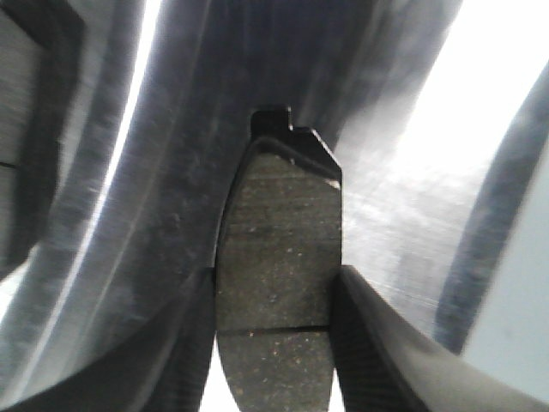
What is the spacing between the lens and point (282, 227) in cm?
11.3

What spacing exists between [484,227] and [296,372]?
9.7cm

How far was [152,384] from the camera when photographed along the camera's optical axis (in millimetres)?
70

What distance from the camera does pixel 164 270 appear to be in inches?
6.57

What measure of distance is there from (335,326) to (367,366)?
0.091ft

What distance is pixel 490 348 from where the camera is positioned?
0.186 m

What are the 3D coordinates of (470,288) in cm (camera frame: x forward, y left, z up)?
(17.3, -8.0, -3.9)

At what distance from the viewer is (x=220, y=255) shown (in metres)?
0.115

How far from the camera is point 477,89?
0.530ft

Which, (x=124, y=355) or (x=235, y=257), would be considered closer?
(x=124, y=355)

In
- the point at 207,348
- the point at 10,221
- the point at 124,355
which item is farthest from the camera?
the point at 10,221

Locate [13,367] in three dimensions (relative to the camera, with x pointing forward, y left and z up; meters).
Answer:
(0.172, 0.105, -0.070)

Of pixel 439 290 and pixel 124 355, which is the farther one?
pixel 439 290

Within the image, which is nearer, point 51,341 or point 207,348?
point 207,348

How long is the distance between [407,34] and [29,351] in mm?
191

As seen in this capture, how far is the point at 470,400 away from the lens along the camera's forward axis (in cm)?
6.0

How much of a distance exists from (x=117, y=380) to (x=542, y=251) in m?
0.167

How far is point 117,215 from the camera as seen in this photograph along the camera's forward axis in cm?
16.3

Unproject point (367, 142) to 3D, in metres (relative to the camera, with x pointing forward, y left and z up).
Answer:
(0.162, -0.036, 0.019)

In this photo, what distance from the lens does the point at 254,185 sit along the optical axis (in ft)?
0.365

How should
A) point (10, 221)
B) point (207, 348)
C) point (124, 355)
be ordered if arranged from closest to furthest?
point (124, 355) < point (207, 348) < point (10, 221)

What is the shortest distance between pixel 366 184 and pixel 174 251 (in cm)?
7.9

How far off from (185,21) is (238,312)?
10.4 cm
